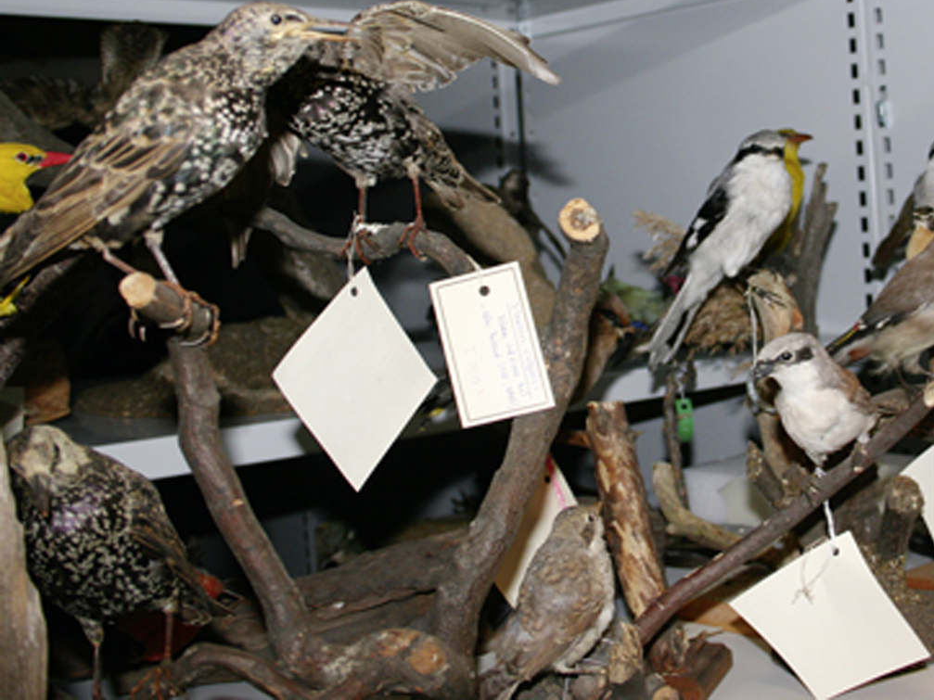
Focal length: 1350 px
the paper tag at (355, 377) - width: 71 mm
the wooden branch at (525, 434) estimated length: 200 mm
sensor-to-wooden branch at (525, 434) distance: 599 mm
